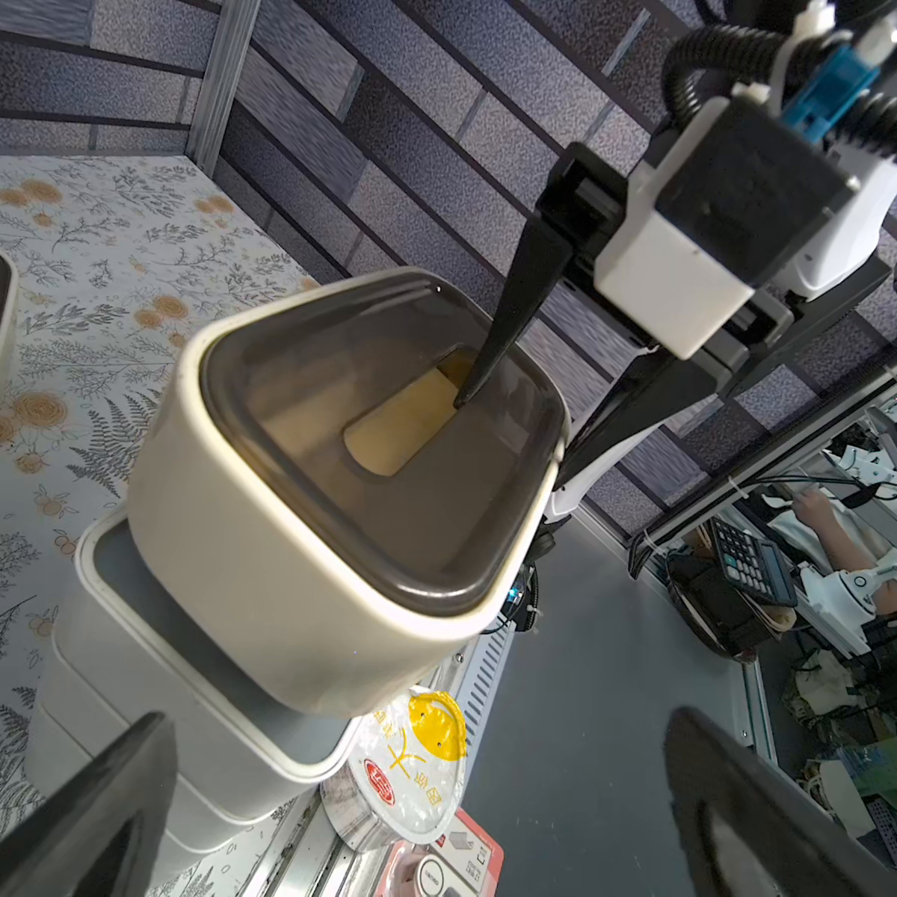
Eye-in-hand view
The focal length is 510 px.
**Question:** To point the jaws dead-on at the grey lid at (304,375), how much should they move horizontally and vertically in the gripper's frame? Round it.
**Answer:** left 0.04m, up 0.03m

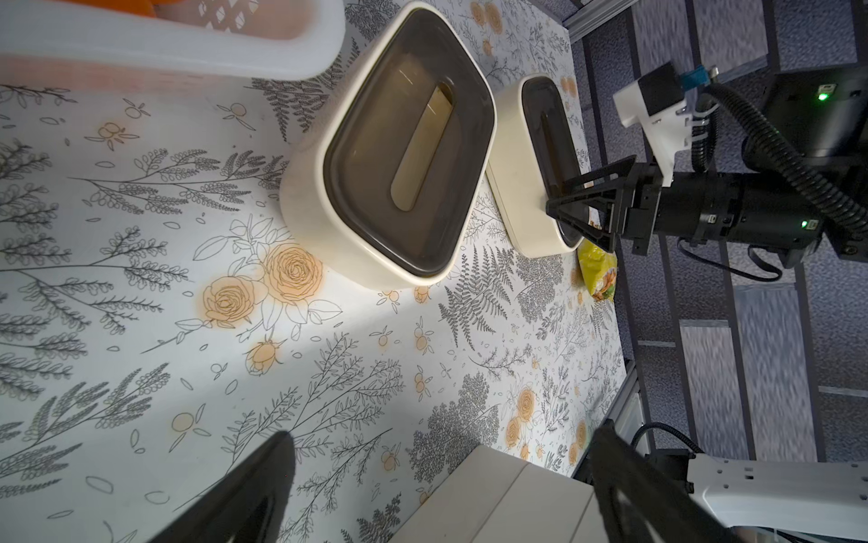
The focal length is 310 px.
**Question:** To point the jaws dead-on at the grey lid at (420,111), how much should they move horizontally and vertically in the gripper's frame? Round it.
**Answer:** left 0.01m, up 0.08m

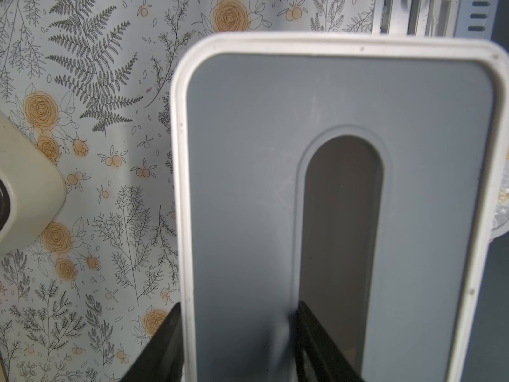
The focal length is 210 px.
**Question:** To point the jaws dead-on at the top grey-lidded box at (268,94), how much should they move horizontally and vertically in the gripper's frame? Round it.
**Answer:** right 0.01m, up 0.08m

